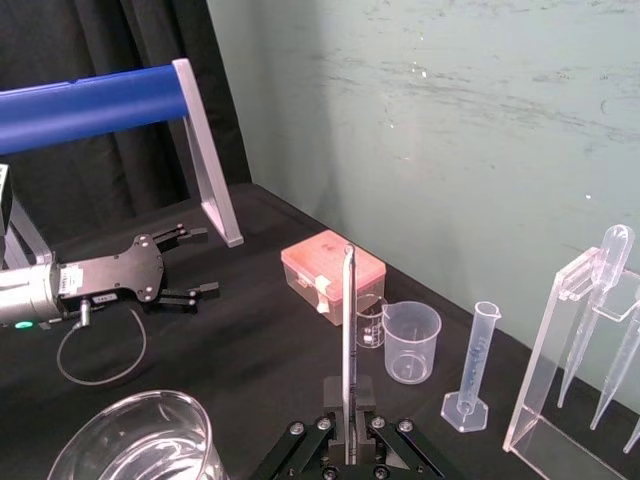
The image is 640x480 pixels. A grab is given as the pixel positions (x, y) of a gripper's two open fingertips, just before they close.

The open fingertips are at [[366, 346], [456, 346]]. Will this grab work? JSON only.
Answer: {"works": true}

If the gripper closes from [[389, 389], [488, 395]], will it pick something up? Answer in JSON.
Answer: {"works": false, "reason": "misses"}

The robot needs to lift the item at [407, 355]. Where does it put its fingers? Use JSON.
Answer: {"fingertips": [[371, 337], [449, 341]]}

